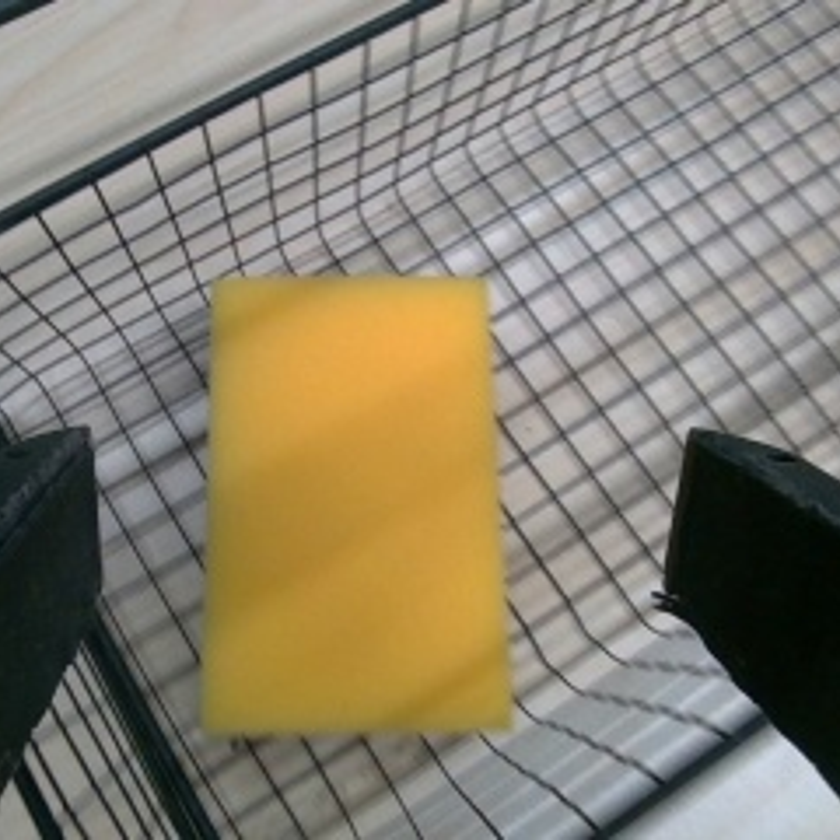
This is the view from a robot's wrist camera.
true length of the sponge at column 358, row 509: 104 mm
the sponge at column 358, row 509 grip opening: 66 mm
